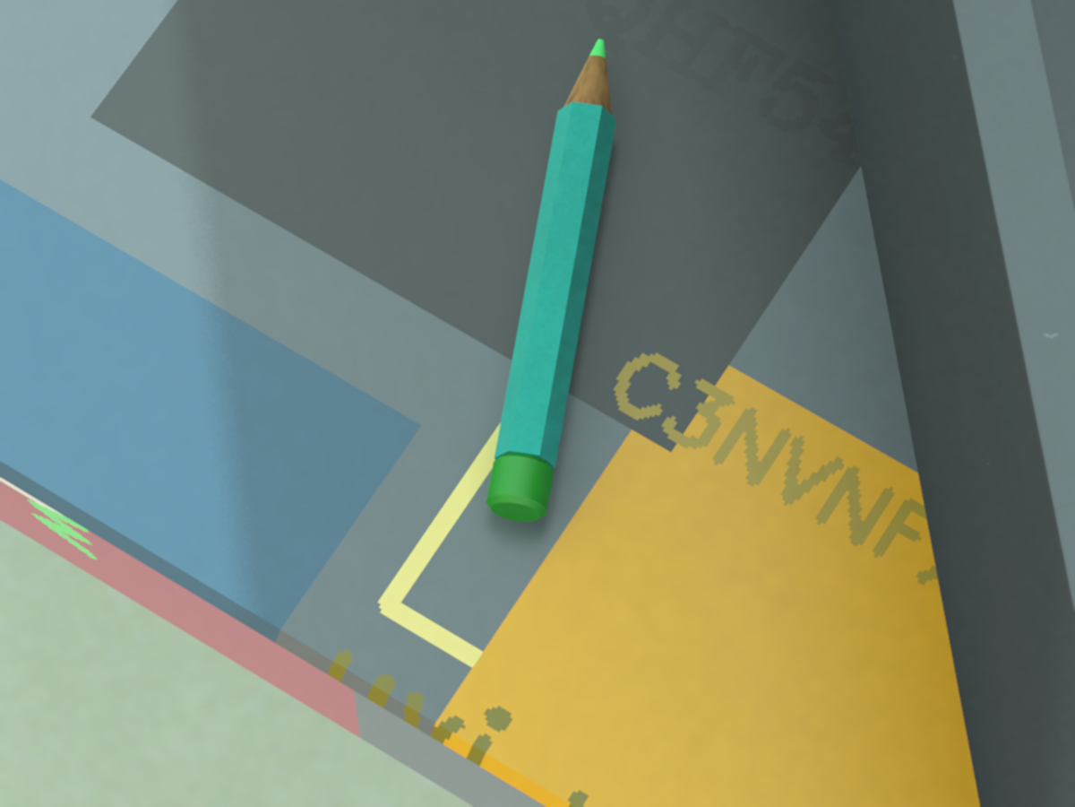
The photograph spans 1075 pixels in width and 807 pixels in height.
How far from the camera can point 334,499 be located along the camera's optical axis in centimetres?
69.5

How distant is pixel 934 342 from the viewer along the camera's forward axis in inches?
25.91

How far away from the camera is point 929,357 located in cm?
66.6

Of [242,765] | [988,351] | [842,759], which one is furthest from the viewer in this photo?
[242,765]

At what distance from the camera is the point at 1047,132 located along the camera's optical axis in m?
0.59

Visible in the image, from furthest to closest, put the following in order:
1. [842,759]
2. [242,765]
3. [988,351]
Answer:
[242,765] → [842,759] → [988,351]

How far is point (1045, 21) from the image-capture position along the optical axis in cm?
72.7

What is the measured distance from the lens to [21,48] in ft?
2.39

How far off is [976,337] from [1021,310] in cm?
3.7

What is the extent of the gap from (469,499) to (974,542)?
0.10 meters

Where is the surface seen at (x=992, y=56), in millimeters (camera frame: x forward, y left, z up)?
(593, -66, 51)

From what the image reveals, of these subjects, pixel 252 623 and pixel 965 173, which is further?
pixel 252 623

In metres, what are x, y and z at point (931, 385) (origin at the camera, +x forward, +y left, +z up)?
(0.668, -0.065, 0.003)

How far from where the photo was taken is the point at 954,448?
2.137ft

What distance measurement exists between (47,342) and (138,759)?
0.65 m

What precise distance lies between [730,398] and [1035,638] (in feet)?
0.39

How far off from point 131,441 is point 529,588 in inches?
2.91

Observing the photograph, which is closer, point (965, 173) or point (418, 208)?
point (965, 173)

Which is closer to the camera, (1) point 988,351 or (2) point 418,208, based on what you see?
(1) point 988,351

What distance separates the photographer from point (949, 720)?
2.230 ft

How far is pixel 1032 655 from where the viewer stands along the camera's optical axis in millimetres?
600

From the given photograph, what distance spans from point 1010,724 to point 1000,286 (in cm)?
7.9

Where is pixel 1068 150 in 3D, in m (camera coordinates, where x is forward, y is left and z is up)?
(0.717, -0.094, 0.045)
